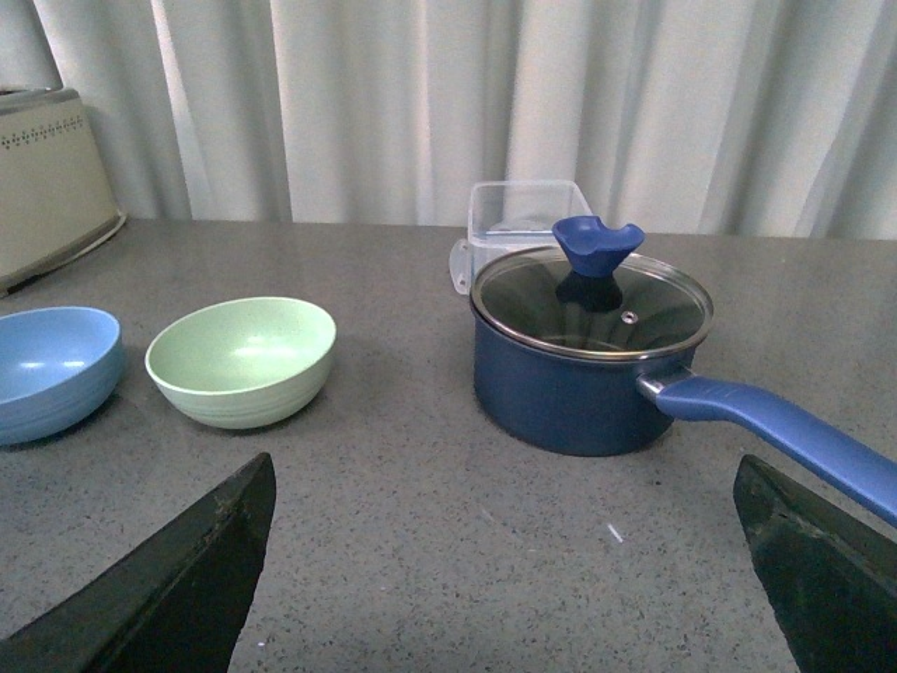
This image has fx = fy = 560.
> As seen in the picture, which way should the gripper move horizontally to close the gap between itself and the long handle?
right
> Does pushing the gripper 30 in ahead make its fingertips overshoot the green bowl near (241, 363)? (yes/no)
Yes.
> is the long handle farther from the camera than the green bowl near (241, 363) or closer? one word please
closer
